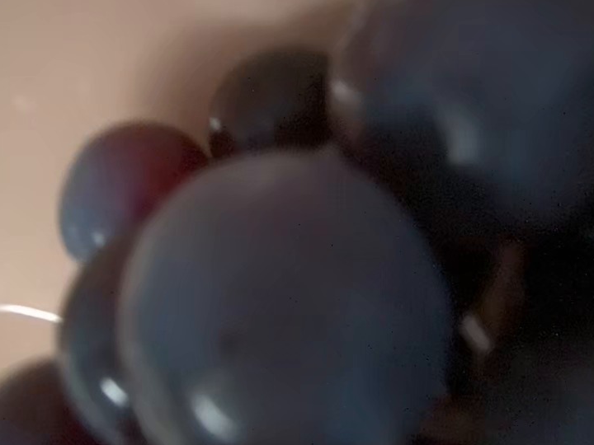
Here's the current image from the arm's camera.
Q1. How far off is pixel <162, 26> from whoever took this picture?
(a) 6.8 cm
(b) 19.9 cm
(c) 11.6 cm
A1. (a)

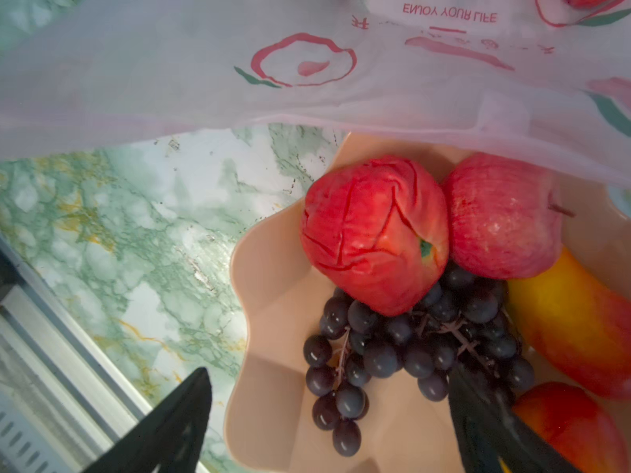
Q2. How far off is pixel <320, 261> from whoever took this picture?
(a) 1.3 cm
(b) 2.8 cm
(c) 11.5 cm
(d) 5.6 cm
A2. (c)

